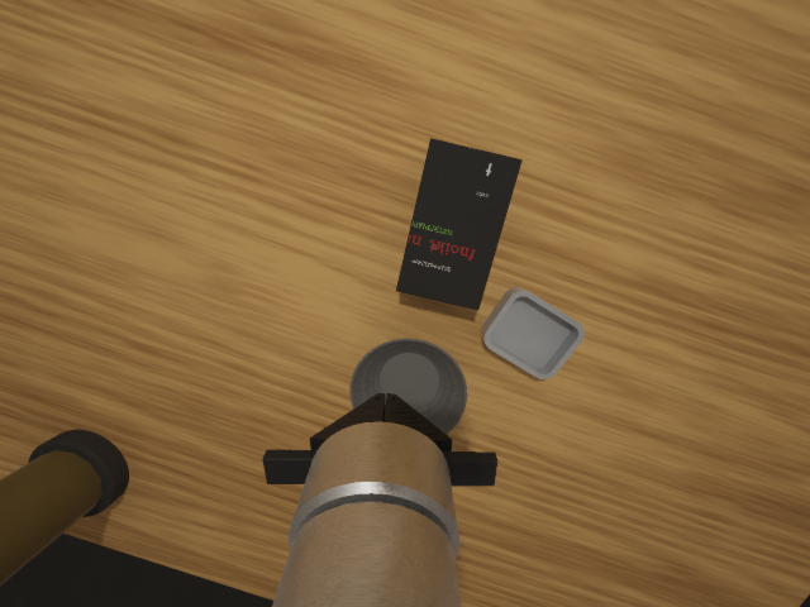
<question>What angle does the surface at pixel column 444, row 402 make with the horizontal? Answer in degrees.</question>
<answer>49 deg</answer>
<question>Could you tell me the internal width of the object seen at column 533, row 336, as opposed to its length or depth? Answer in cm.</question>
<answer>5 cm</answer>
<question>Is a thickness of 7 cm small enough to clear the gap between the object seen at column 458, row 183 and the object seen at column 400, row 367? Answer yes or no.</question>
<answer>no</answer>
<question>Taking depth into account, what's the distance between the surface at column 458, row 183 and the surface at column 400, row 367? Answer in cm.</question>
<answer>16 cm</answer>
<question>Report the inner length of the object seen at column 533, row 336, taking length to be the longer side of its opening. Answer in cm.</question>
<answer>6 cm</answer>
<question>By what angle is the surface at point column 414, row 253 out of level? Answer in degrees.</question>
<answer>0 deg</answer>
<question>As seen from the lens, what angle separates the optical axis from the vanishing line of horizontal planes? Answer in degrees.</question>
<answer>78 deg</answer>
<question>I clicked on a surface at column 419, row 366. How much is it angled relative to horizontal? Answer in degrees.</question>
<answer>0 deg</answer>
